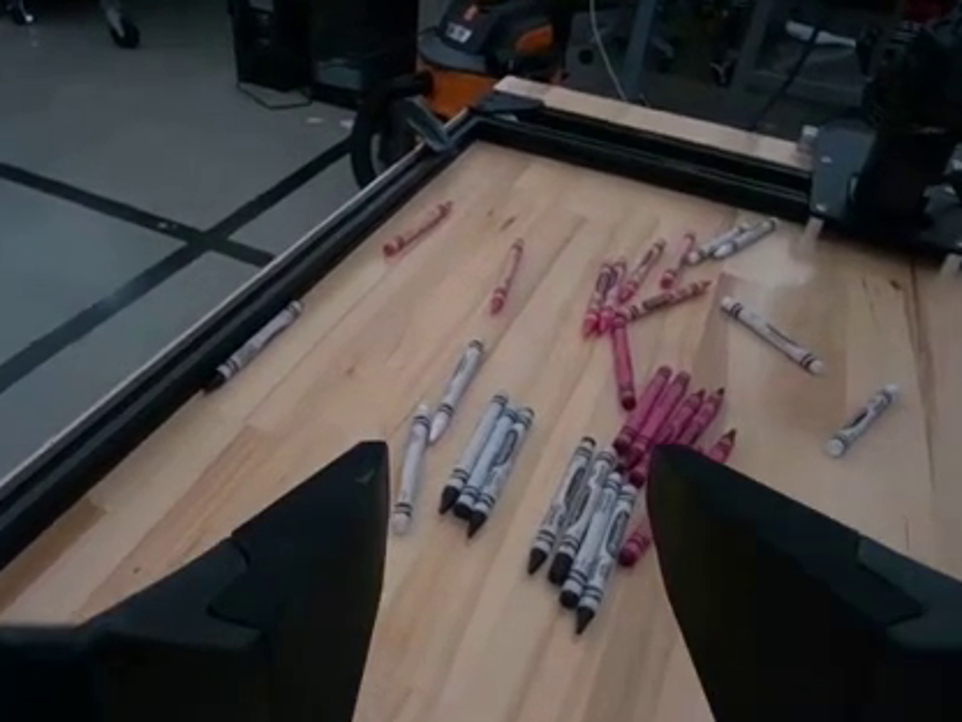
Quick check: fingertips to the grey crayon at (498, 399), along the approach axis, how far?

The grey crayon at (498, 399): 11 inches.

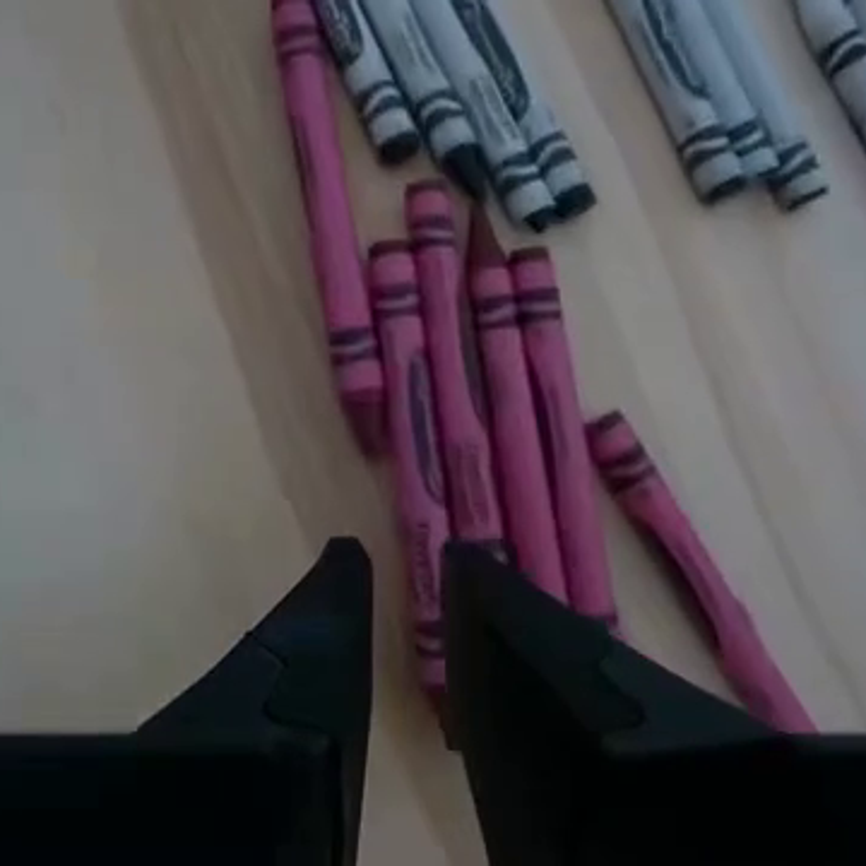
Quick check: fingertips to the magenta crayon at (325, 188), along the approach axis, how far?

The magenta crayon at (325, 188): 2 inches.

